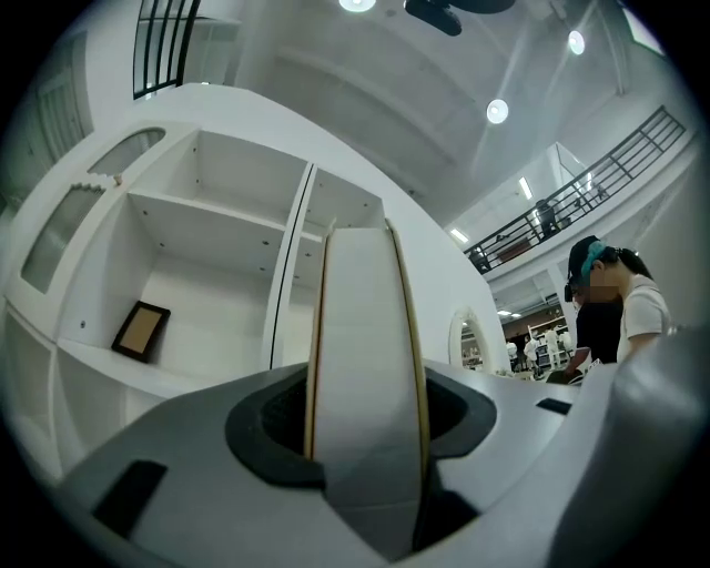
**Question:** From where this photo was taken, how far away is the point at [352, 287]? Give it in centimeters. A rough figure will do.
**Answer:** 10 centimeters.

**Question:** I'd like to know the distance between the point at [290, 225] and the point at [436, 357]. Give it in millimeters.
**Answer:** 845 millimeters.

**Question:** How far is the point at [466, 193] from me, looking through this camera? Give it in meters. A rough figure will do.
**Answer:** 4.31 meters.

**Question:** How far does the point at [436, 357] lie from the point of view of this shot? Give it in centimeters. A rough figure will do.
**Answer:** 75 centimeters.

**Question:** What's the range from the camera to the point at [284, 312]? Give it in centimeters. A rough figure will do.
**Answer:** 26 centimeters.

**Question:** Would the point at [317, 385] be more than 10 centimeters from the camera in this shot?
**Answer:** No.

